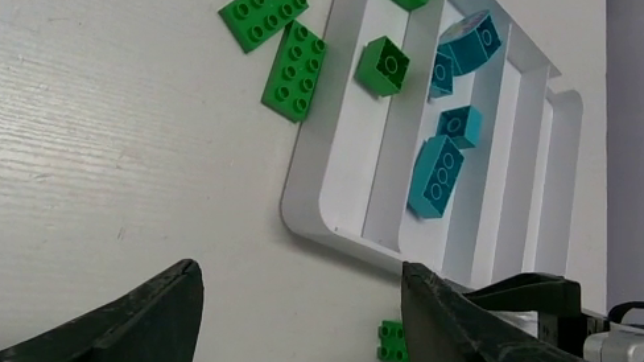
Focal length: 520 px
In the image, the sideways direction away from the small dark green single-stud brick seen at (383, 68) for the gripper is left.
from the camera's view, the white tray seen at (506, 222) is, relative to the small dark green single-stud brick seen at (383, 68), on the right.
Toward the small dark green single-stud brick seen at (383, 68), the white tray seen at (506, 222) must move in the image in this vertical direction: up.
